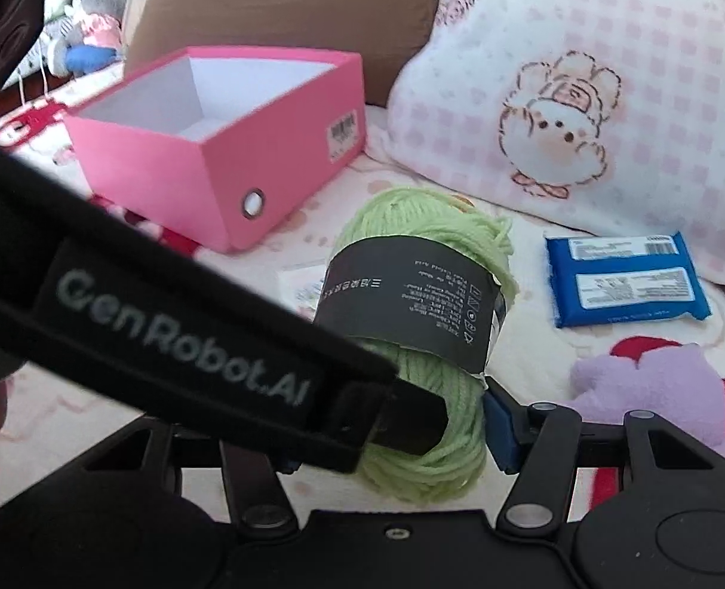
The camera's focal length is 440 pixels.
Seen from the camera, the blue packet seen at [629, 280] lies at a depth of 28.0 cm.
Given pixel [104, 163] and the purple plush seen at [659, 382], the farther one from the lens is pixel [104, 163].
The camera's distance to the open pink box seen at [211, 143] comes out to 28.5 cm.
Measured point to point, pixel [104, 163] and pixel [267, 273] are 23.3 cm apart.
